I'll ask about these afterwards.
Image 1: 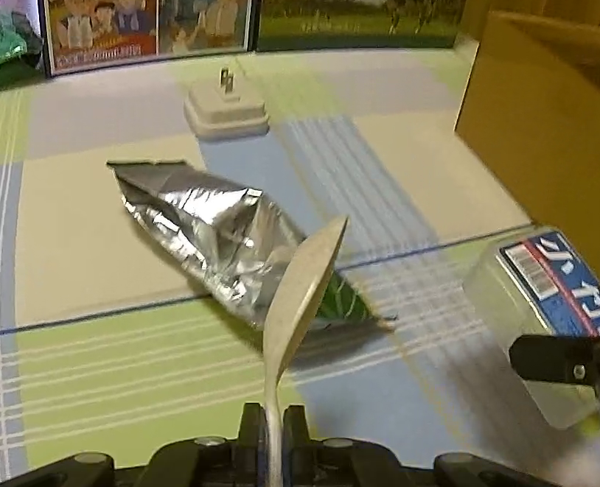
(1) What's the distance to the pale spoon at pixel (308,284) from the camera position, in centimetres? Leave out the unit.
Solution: 15.4
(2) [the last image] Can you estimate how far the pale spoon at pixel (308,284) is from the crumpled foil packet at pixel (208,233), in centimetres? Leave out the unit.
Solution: 17.5
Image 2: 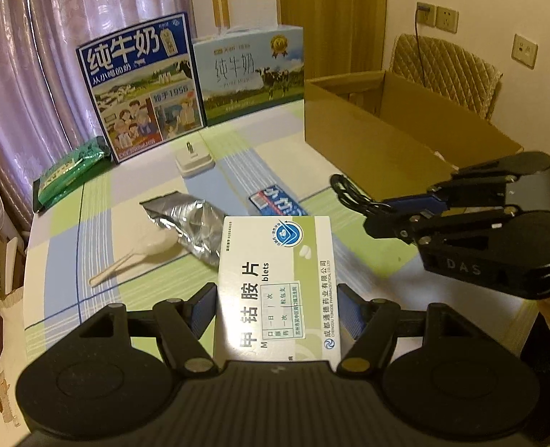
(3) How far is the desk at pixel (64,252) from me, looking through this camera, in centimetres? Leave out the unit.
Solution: 35.0
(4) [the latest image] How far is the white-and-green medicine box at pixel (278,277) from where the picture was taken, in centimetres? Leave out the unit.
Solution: 15.2
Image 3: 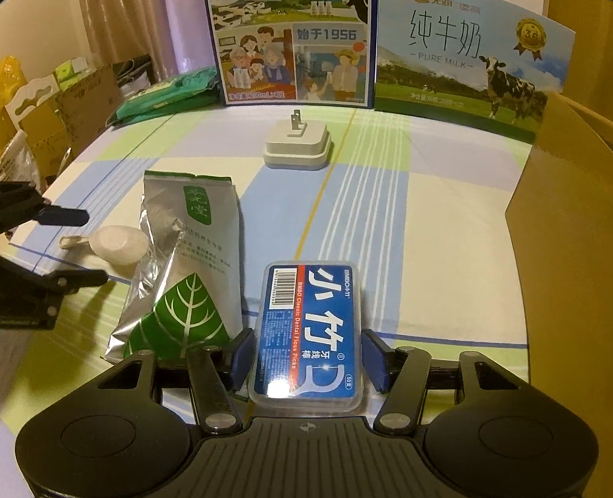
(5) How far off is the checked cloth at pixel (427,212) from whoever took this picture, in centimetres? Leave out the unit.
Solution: 24.1
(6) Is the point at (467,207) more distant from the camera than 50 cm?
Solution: no
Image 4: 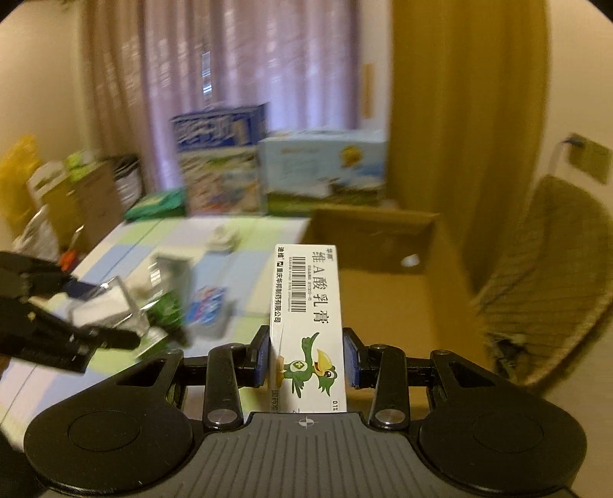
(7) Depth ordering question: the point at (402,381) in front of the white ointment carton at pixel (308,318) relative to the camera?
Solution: yes
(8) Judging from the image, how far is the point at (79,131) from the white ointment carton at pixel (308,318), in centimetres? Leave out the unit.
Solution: 233.6
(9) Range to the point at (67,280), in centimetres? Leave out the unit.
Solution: 20.0
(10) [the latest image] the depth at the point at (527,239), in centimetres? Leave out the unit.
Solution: 63.9
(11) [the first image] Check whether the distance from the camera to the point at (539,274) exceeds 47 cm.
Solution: no
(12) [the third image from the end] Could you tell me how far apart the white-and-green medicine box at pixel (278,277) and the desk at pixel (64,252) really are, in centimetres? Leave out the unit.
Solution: 40.9
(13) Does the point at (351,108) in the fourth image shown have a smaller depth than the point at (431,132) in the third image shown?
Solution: no
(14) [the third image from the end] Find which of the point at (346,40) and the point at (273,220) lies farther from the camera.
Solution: point at (346,40)
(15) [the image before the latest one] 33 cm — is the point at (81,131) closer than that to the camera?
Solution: no
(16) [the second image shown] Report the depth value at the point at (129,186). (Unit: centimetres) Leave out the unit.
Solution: 45.4
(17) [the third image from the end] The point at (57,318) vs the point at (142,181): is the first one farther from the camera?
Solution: no
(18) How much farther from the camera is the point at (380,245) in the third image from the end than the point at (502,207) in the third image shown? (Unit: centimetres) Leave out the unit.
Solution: 9.4
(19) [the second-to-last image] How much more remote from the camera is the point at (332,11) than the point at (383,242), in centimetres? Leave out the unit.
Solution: 6.2
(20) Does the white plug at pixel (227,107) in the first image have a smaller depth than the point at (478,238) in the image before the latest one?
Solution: no
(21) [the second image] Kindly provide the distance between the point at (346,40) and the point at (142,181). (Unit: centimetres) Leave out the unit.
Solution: 80.8
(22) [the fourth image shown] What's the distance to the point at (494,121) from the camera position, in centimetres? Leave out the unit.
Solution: 60.5
